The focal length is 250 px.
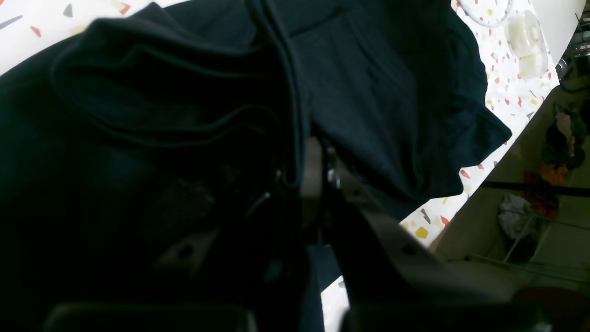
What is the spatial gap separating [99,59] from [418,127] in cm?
21.6

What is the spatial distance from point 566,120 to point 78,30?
2701 millimetres

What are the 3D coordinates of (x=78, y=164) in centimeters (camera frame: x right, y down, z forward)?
(-10.8, -0.2, 12.1)

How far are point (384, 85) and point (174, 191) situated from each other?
16.5 centimetres

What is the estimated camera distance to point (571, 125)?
182.6 cm

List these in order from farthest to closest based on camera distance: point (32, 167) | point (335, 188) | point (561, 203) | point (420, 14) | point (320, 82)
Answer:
1. point (561, 203)
2. point (420, 14)
3. point (320, 82)
4. point (32, 167)
5. point (335, 188)

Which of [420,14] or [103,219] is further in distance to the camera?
[420,14]

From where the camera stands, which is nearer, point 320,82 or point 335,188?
point 335,188

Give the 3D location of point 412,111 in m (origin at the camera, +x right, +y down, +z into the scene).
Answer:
(0.091, -0.047, 0.204)

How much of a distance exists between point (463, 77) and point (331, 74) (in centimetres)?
14.6

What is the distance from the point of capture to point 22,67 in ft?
0.38

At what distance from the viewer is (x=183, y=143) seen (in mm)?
137

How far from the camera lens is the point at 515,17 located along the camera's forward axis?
1.114 feet

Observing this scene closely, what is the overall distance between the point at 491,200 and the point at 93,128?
1798 mm

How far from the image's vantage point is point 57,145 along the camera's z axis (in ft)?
0.39

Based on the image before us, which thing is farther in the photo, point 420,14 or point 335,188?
point 420,14

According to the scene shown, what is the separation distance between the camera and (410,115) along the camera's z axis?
0.664 ft

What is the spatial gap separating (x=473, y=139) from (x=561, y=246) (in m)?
1.70

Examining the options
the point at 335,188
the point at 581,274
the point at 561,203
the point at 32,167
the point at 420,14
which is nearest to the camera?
the point at 335,188

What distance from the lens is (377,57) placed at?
189 millimetres

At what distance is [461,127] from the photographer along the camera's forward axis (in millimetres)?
243

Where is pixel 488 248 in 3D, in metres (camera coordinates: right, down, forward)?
(1.073, 0.458, 1.415)

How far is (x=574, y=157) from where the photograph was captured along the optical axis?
1.80 metres
